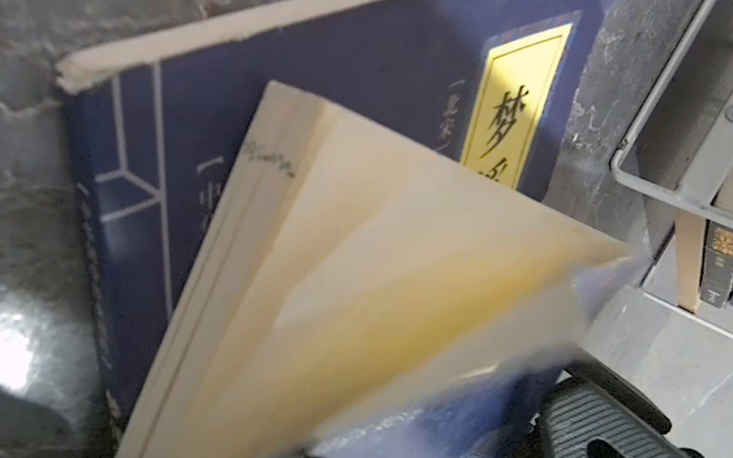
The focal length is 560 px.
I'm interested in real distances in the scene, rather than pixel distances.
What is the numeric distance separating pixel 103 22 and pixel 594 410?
0.587 feet

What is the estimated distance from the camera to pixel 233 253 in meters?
0.08

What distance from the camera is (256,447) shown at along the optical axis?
95 millimetres

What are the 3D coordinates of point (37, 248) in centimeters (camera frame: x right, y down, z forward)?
(-4.5, 0.3, 6.8)

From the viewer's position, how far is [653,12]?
246mm

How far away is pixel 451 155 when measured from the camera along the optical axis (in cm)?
12.9

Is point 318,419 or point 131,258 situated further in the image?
point 318,419

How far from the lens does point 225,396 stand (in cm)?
8.4

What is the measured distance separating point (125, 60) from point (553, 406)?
0.17 metres

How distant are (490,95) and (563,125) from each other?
0.138 feet

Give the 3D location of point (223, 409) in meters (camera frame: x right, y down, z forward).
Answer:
(-0.022, 0.026, 0.085)

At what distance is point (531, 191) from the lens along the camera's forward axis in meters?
0.17

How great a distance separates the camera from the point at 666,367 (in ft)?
3.04

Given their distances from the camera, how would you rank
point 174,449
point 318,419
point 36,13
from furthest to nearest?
point 318,419 → point 174,449 → point 36,13

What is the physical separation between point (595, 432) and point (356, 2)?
0.15m

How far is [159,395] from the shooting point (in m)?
0.08

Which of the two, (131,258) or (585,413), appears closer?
(131,258)

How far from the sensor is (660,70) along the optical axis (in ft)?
0.95

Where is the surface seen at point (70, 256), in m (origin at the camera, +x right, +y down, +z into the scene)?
(-0.042, 0.004, 0.073)

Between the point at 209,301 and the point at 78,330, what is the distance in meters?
0.02

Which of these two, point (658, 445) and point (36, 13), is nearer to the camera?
point (36, 13)

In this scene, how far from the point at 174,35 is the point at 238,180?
0.02m

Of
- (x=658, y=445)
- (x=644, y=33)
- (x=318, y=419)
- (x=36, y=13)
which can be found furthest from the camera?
(x=644, y=33)
